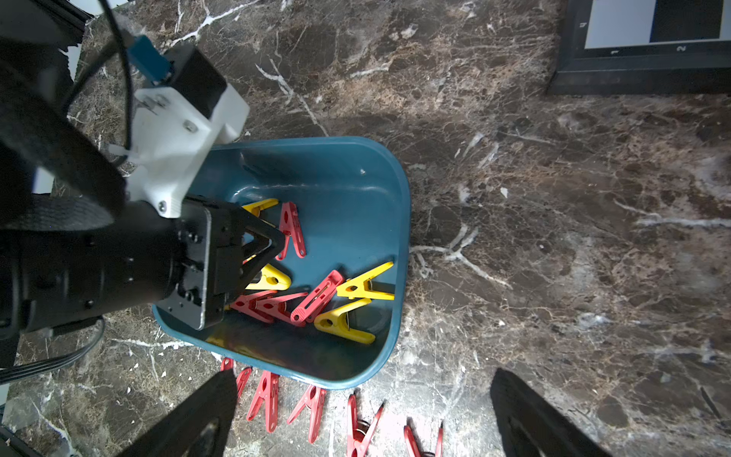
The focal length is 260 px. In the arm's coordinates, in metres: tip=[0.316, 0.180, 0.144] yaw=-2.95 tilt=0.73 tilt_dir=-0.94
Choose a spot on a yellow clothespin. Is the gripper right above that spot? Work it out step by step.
Yellow clothespin: pixel (331, 322)
Spot straight below the gripper: (419, 327)
Gap right in the picture ≈ -0.080 m
Gap up in the picture ≈ 0.001 m
Picture right, in the arm's axes = (cos(yaw), sin(yaw)) = (cos(-2.95), sin(-2.95)) = (-0.982, -0.190)
Picture up, in the arm's axes = (-sin(yaw), cos(yaw)) = (0.190, -0.982)
Move = gap right × picture right + gap up × picture up = -0.080 × (-0.982, -0.190) + 0.001 × (0.190, -0.982) = (0.079, 0.014) m
Target = tip + move = (0.316, 0.180) + (0.079, 0.014) = (0.395, 0.194) m
Distance to move = √(0.079² + 0.014²) = 0.080 m
Lined up (within 0.02 m)? 0.080 ≥ 0.02, so no
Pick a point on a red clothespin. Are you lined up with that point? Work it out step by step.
Red clothespin: pixel (313, 398)
Spot straight below the gripper: (419, 327)
Gap right in the picture ≈ -0.095 m
Gap up in the picture ≈ -0.061 m
Picture right, in the arm's axes = (cos(yaw), sin(yaw)) = (cos(-2.95), sin(-2.95)) = (-0.982, -0.190)
Picture up, in the arm's axes = (-sin(yaw), cos(yaw)) = (0.190, -0.982)
Move = gap right × picture right + gap up × picture up = -0.095 × (-0.982, -0.190) + (-0.061) × (0.190, -0.982) = (0.082, 0.078) m
Target = tip + move = (0.316, 0.180) + (0.082, 0.078) = (0.398, 0.258) m
Distance to move = √(0.082² + 0.078²) = 0.113 m
Lined up (within 0.02 m)? 0.113 ≥ 0.02, so no
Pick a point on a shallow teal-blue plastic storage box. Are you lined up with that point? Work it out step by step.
Shallow teal-blue plastic storage box: pixel (341, 178)
Spot straight below the gripper: (419, 327)
Gap right in the picture ≈ -0.068 m
Gap up in the picture ≈ 0.127 m
Picture right, in the arm's axes = (cos(yaw), sin(yaw)) = (cos(-2.95), sin(-2.95)) = (-0.982, -0.190)
Picture up, in the arm's axes = (-sin(yaw), cos(yaw)) = (0.190, -0.982)
Move = gap right × picture right + gap up × picture up = -0.068 × (-0.982, -0.190) + 0.127 × (0.190, -0.982) = (0.091, -0.112) m
Target = tip + move = (0.316, 0.180) + (0.091, -0.112) = (0.407, 0.068) m
Distance to move = √(0.091² + (-0.112)²) = 0.144 m
Lined up (within 0.02 m)? 0.144 ≥ 0.02, so no
